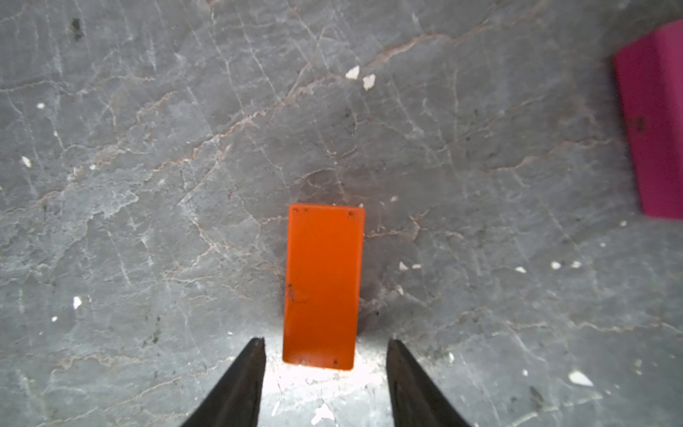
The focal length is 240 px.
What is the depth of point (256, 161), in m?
0.106
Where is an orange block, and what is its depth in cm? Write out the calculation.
Position in the image: (326, 228)
Endpoints: (285, 283), (359, 289)
Apparent size = sqrt((359 - 285)^2 + (289 - 283)^2) = 74 px
True size: about 2.9 cm
Distance from the camera = focal length * true size / apparent size = 240 * 2.9 / 74 = 9.4 cm
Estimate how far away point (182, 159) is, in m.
0.109
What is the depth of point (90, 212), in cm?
11.6
